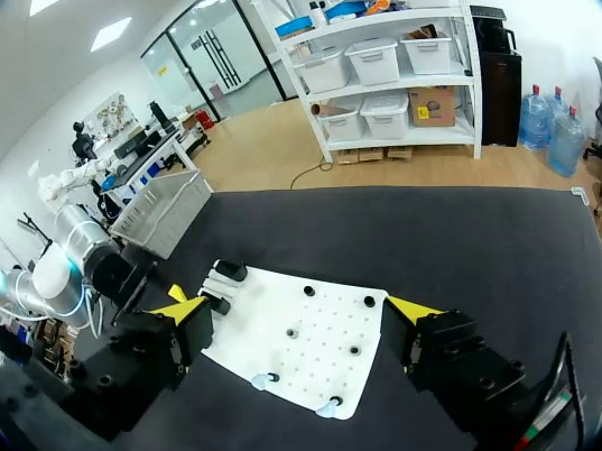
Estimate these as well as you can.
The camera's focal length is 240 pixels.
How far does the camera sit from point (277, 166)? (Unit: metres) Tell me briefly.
About 2.11 metres from the camera.

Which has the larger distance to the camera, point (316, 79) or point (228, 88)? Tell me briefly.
The more distant is point (228, 88).

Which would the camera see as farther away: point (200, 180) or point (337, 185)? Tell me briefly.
Point (337, 185) lies farther out.

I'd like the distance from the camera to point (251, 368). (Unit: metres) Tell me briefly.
It's roughly 0.26 metres from the lens.

